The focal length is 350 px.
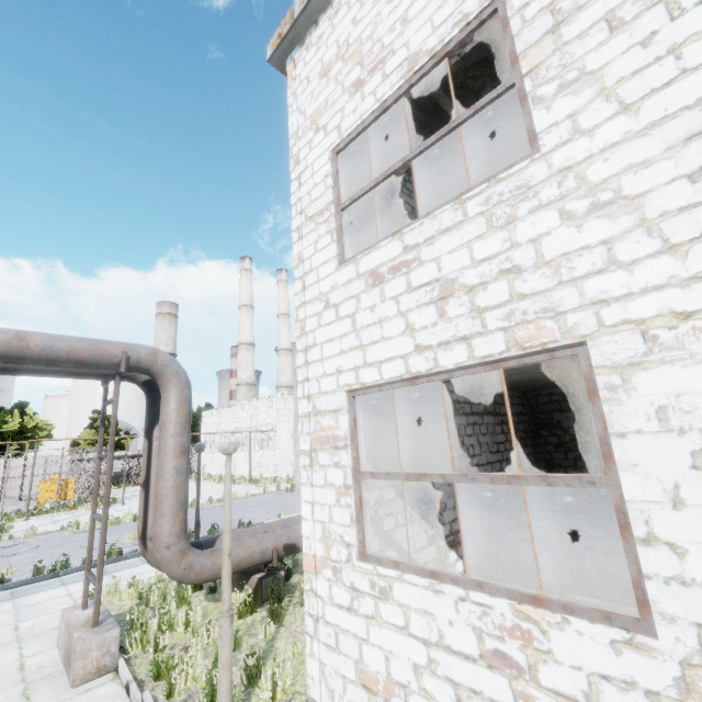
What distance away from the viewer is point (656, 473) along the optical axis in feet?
8.15

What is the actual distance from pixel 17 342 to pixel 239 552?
5.51m

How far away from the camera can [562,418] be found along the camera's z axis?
36.4ft

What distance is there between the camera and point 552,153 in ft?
10.7

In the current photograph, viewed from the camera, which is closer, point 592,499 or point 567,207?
point 567,207

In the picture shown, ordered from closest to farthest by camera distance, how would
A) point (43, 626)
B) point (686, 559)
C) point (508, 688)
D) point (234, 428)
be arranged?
point (686, 559), point (508, 688), point (43, 626), point (234, 428)

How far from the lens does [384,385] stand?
174 inches

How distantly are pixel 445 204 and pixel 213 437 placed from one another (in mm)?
47603

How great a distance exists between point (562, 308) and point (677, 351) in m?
0.82

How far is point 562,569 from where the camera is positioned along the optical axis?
7105 millimetres

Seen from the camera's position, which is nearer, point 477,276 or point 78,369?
point 477,276

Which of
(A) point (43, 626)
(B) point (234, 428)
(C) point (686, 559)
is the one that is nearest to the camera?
(C) point (686, 559)

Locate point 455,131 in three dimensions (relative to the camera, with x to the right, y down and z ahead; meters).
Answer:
(1.25, -2.63, 4.20)

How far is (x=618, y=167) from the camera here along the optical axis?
2.87m

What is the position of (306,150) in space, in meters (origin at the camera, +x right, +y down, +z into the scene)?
(-0.80, -3.61, 6.33)

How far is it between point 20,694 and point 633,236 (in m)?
9.38

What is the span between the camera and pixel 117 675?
5.39m

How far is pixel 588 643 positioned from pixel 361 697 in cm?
283

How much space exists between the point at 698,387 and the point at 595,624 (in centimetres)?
190

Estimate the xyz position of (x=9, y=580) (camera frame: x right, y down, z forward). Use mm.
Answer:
(-9666, 6501, 9930)

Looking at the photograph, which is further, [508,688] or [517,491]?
[517,491]

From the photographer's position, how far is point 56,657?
236 inches

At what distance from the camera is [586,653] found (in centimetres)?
264
